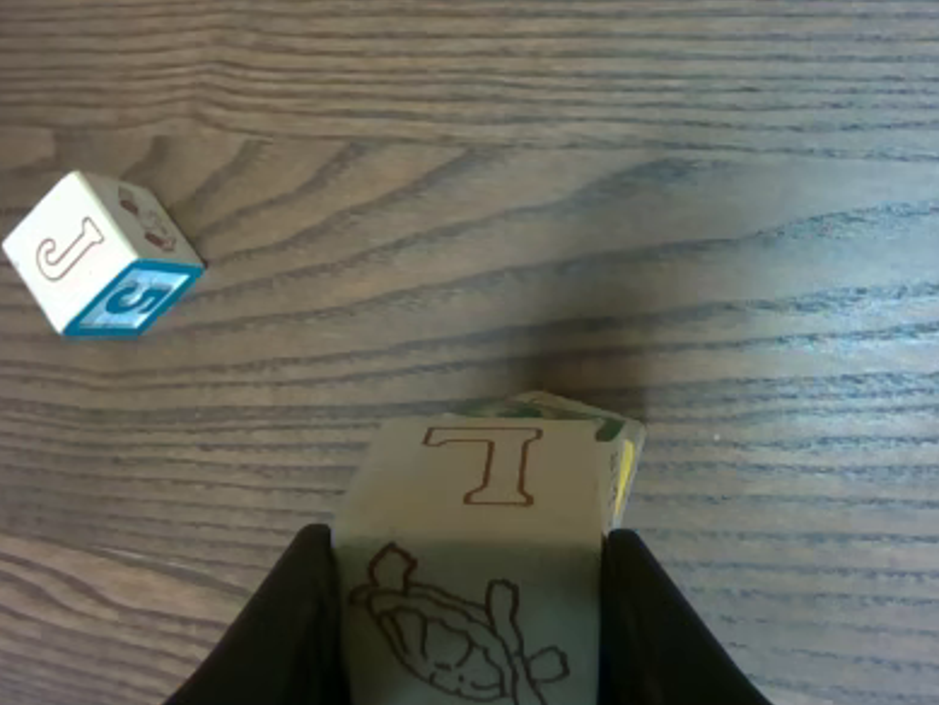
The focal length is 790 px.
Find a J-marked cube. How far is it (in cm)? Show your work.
Position in the image: (102, 254)
Endpoints: (41, 199), (157, 315)
Size in the image = √((157 − 41)² + (315 − 199)²) = 164 px
True size ≈ 4.1 cm
Distance from the camera = focal length × true size / size in the image = 790 × 4.1 / 164 = 19.7 cm
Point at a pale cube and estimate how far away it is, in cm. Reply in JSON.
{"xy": [476, 505], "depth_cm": 8.7}
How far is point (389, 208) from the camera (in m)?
0.205
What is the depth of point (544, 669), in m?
0.081
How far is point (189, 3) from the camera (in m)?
0.224
